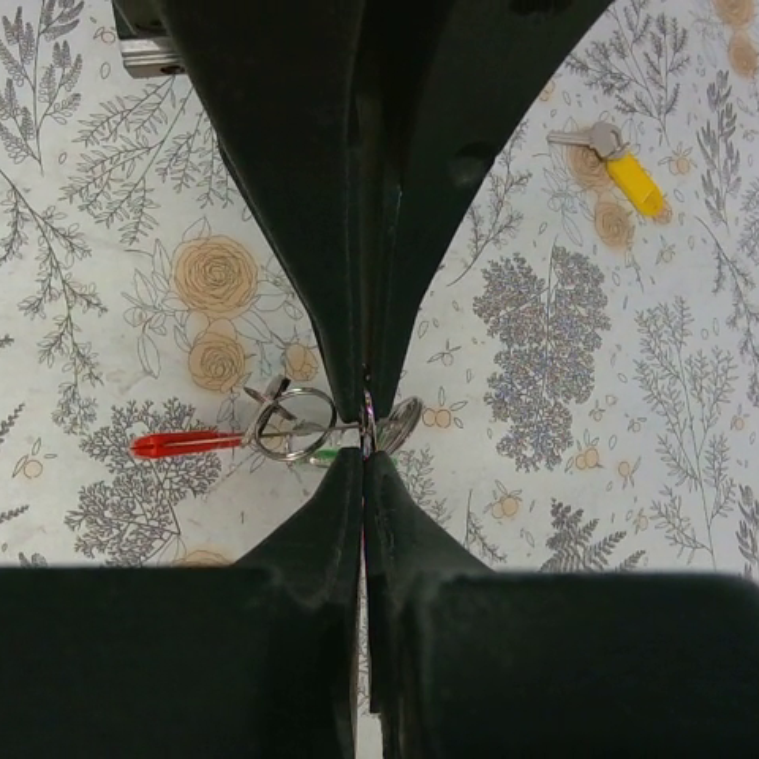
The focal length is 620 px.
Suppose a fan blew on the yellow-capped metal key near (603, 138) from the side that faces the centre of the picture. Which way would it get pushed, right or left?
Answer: right
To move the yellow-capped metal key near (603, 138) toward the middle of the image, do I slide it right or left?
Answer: left
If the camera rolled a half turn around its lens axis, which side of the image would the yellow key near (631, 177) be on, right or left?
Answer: left
